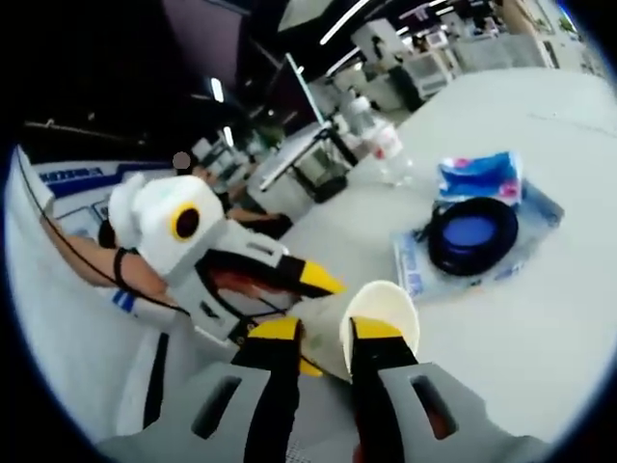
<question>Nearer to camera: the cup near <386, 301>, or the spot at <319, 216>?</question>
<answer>The cup near <386, 301>.</answer>
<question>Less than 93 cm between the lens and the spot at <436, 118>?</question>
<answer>Yes.</answer>
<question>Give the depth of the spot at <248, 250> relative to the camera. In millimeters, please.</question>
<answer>164 mm.</answer>
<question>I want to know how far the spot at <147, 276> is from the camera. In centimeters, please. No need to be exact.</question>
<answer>13 cm.</answer>
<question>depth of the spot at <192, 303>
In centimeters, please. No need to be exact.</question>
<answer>12 cm.</answer>
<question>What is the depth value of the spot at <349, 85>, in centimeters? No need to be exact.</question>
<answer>362 cm.</answer>
